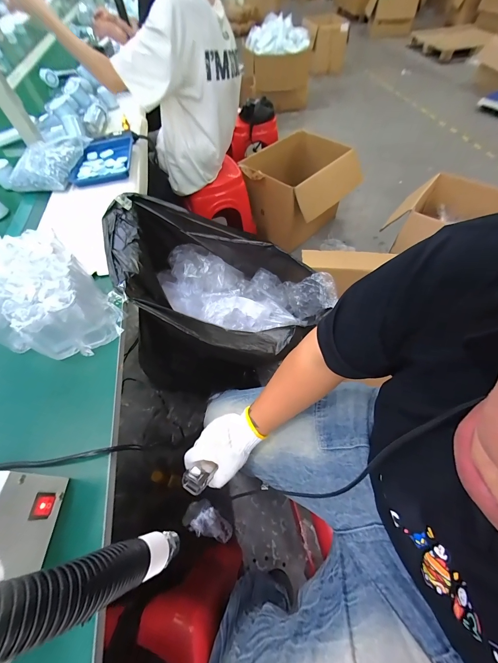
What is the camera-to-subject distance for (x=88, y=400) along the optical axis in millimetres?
687

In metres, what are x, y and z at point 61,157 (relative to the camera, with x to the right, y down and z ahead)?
(-0.513, -0.479, 0.715)

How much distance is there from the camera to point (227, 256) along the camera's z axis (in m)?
0.799

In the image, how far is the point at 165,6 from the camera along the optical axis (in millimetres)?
710

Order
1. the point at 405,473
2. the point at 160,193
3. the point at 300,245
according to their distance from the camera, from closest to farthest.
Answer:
1. the point at 405,473
2. the point at 160,193
3. the point at 300,245

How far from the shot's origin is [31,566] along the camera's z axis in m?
0.294

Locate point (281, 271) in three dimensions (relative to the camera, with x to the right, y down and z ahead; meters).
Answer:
(0.098, -0.184, 0.804)

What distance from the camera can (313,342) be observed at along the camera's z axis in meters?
0.425

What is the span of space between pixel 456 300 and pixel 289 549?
1.009m

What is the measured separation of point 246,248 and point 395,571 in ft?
2.311

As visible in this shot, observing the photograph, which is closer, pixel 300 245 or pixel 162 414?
pixel 162 414

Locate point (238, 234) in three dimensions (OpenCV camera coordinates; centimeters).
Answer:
(-3.1, -28.0, 75.8)

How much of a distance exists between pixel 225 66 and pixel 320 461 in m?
1.237

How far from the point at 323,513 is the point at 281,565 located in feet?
1.931

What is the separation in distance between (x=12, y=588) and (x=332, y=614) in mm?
403

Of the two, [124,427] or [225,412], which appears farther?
[124,427]

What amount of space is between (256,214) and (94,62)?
87.0 cm

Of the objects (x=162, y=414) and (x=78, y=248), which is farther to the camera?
(x=162, y=414)

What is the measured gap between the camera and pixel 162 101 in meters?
0.909

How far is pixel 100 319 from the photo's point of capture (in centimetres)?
45.8

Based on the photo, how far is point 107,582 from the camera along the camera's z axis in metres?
0.164

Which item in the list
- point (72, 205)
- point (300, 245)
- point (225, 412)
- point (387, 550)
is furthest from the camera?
point (300, 245)

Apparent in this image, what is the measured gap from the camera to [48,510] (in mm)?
319
